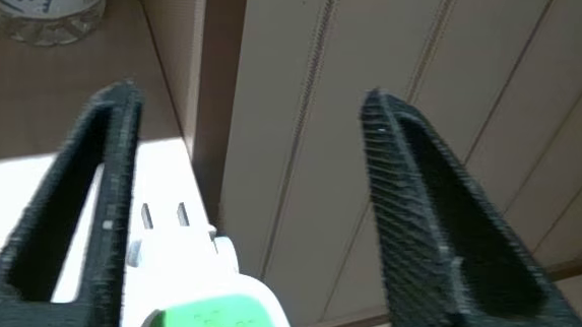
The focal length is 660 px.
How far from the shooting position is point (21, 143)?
13.41 inches

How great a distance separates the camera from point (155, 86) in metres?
0.39

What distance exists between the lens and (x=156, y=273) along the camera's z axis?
0.21 metres

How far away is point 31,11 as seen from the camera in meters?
0.36

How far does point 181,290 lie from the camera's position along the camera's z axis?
205 mm

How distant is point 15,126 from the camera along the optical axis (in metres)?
0.35

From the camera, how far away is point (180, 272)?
213 mm

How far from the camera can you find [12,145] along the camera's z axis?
0.34 m
